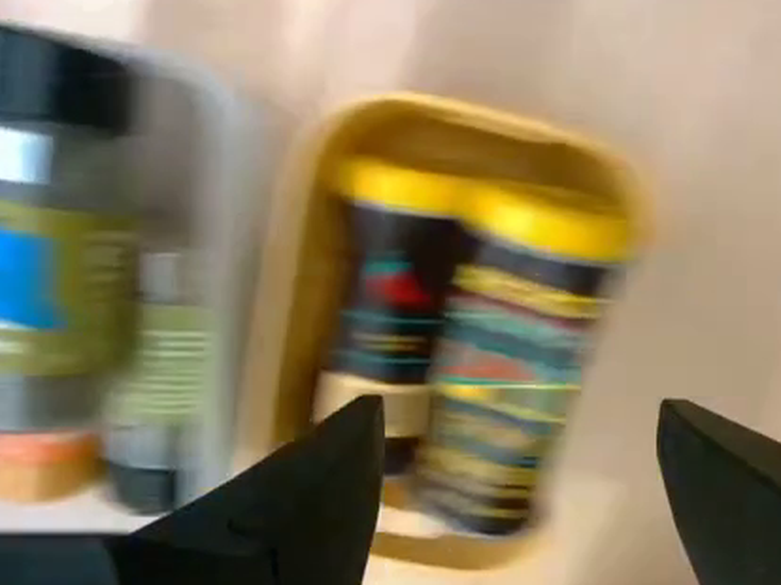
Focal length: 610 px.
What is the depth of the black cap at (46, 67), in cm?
14.7
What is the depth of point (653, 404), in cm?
26.1
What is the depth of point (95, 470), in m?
0.210
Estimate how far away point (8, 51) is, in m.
0.145
